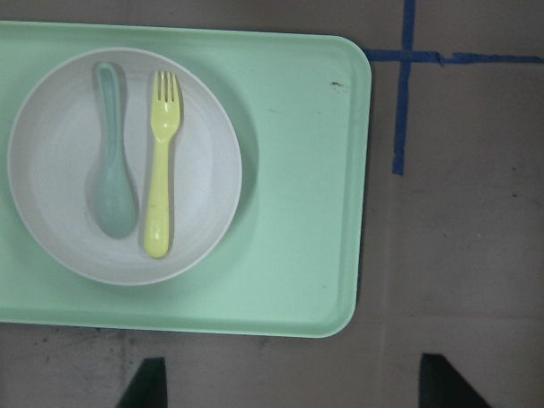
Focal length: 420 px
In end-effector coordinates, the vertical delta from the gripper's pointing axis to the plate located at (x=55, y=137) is 11cm up.
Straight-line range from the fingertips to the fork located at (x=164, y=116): 27cm.
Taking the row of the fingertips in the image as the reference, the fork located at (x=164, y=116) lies above it.
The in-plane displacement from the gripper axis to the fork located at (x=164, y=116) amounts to 10cm left and 12cm up.
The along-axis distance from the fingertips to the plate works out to 22cm.
